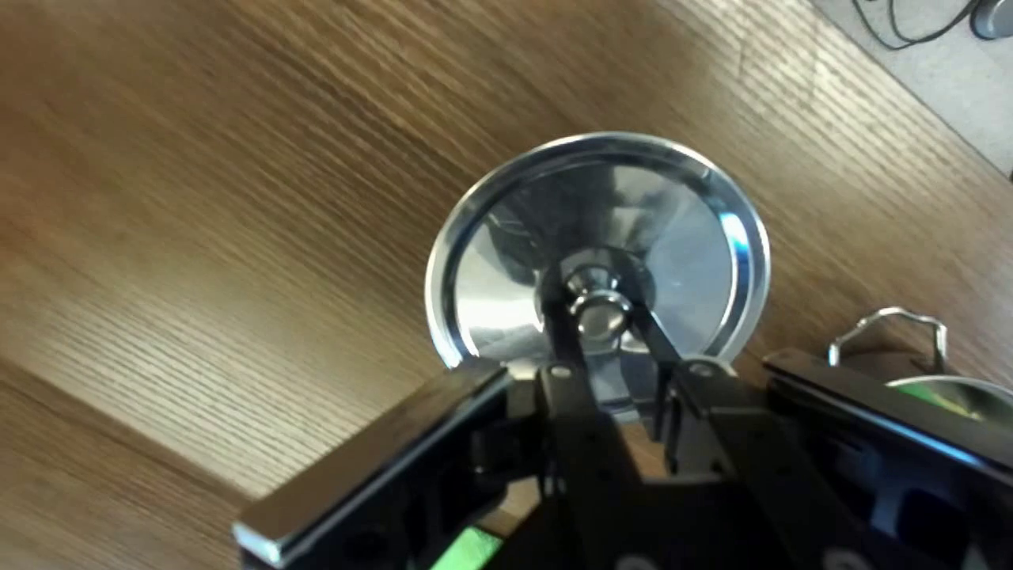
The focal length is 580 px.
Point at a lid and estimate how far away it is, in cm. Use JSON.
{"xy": [606, 196], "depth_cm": 16.5}
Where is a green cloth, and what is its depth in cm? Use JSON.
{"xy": [479, 547], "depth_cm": 25.9}
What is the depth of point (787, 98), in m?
0.191
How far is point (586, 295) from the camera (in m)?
0.168
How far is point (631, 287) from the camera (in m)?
0.174
